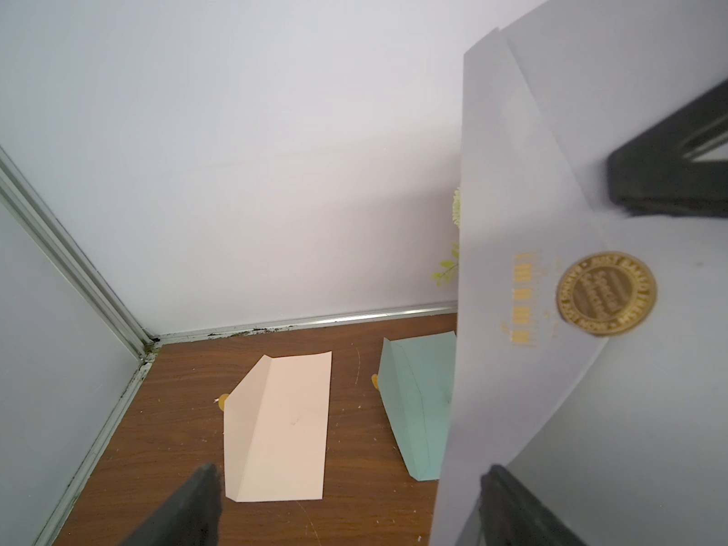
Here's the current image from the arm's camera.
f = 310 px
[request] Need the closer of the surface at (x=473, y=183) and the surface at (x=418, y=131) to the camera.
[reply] Closer: the surface at (x=473, y=183)
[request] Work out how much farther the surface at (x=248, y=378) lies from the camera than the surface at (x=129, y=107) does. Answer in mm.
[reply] Estimated 96 millimetres.
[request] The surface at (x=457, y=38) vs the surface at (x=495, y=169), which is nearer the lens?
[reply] The surface at (x=495, y=169) is closer to the camera.
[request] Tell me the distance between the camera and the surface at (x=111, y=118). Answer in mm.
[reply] Looks like 392 millimetres.
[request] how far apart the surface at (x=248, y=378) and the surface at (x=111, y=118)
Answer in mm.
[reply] approx 384 millimetres
